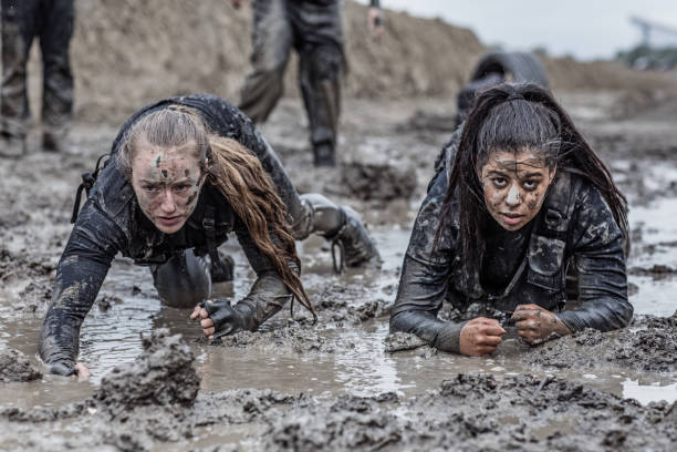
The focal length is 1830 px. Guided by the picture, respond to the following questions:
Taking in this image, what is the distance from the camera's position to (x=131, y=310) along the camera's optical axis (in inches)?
326

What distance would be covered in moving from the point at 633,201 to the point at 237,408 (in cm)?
965

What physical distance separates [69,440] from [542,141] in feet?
7.42

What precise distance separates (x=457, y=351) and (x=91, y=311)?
212cm

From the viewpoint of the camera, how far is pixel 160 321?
7.92 meters

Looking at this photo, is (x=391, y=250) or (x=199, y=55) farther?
(x=199, y=55)

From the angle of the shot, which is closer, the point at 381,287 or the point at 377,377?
the point at 377,377

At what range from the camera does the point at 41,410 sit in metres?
5.37

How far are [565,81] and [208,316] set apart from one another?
49381mm

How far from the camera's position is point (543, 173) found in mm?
6461

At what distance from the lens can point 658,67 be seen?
69625 mm

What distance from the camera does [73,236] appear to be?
6.53m

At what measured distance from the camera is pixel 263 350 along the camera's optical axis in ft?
22.7

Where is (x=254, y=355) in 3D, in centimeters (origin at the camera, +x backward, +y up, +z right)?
(-681, -48, -31)

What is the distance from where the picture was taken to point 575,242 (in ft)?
22.4

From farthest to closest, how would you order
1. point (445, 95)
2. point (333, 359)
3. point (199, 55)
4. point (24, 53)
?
point (445, 95)
point (199, 55)
point (24, 53)
point (333, 359)

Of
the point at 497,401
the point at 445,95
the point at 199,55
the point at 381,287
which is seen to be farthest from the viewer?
the point at 445,95

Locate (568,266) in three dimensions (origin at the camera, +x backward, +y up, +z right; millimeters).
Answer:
(-7762, -171, 973)

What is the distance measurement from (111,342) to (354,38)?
33.5 meters

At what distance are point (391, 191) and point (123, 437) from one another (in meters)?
9.46

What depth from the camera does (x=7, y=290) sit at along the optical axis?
8.70 metres

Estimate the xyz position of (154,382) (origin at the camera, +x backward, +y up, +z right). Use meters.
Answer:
(-5.38, -0.46, -0.54)
